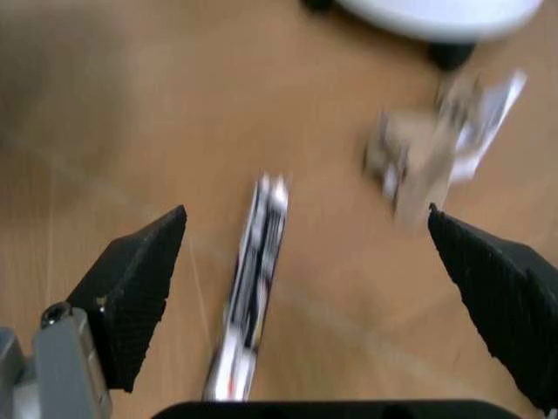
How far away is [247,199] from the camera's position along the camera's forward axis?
318 mm

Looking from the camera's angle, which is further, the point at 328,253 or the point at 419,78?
the point at 419,78

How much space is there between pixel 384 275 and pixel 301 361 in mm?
107

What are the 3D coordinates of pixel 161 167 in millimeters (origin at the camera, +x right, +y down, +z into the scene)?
(-137, -39, 336)

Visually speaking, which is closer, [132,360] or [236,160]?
[132,360]

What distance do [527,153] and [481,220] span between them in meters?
0.113

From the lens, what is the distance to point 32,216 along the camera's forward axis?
0.307m

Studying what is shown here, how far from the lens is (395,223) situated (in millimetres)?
306

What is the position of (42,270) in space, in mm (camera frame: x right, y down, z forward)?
(-239, 46, 282)

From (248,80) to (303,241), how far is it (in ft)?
0.664

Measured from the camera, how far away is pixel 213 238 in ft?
0.976

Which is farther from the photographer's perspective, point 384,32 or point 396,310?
point 384,32

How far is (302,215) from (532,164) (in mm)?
292

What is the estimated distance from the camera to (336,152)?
346mm

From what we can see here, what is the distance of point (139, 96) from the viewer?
0.384m

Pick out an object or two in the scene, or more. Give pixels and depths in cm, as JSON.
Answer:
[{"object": "crumpled paper wad", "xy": [427, 148], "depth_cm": 30.6}, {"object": "striped wrapper", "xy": [253, 298], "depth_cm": 24.8}]

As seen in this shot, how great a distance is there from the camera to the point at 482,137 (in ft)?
1.015

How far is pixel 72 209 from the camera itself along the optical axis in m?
0.311
